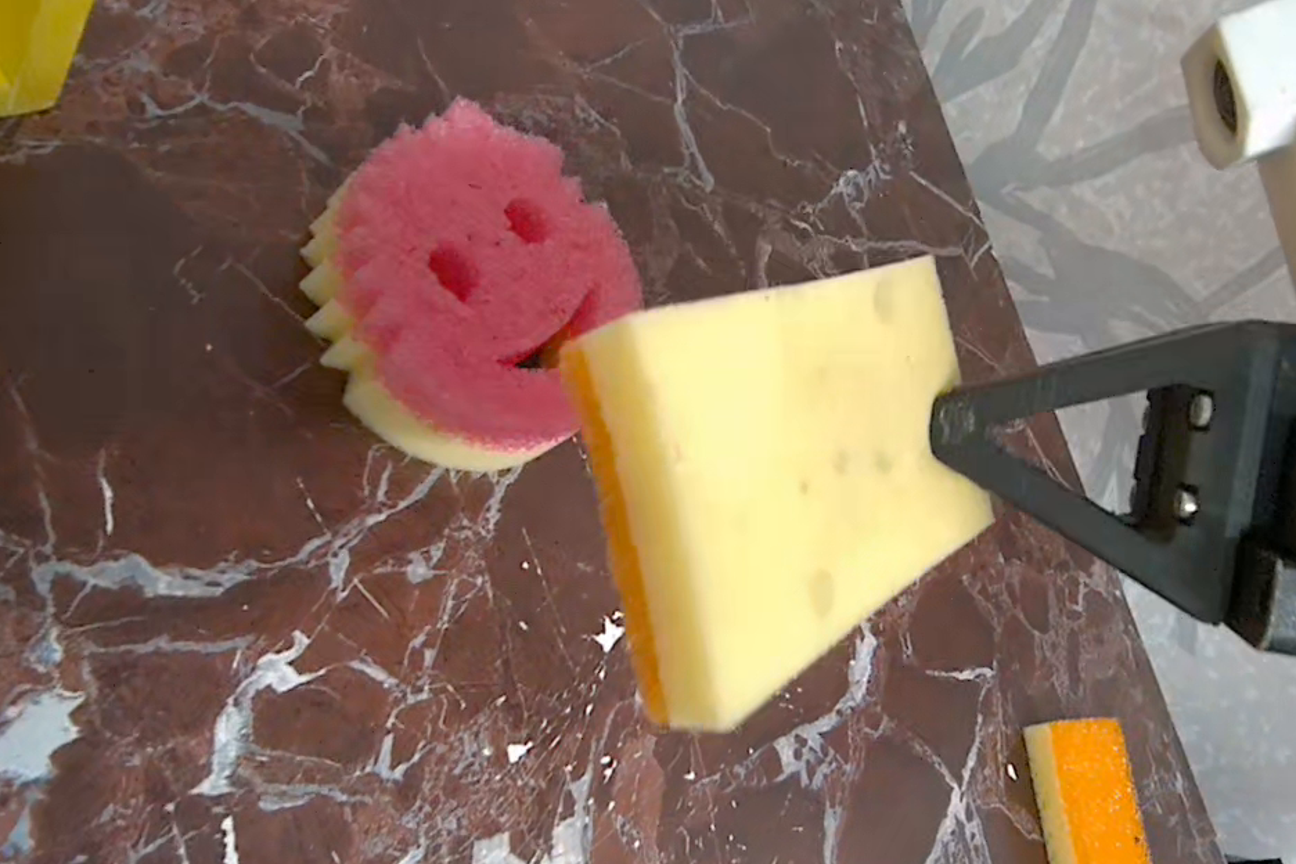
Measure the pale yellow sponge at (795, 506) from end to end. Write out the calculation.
True size: about 7.6 cm
Opposite edges: (743, 293), (830, 648)
Size in the image = sqrt((830 - 743)^2 + (648 - 293)^2) = 366 px
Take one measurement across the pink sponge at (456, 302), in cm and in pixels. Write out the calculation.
True size: about 10.7 cm
Opposite edges: (386, 438), (540, 140)
Size in the image = sqrt((540 - 386)^2 + (438 - 140)^2) = 335 px
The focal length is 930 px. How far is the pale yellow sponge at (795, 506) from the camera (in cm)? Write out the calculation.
Depth = focal length * true size / size in the image = 930 * 7.6 / 366 = 19.3 cm
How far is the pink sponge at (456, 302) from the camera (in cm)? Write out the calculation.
Depth = focal length * true size / size in the image = 930 * 10.7 / 335 = 29.7 cm
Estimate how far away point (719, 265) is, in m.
0.428
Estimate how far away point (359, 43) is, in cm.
32.5
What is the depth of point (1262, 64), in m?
0.215
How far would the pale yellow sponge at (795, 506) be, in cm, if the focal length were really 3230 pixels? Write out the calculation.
Depth = focal length * true size / size in the image = 3230 * 7.6 / 366 = 67.1 cm
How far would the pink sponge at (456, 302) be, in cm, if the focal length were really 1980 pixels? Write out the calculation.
Depth = focal length * true size / size in the image = 1980 * 10.7 / 335 = 63.2 cm
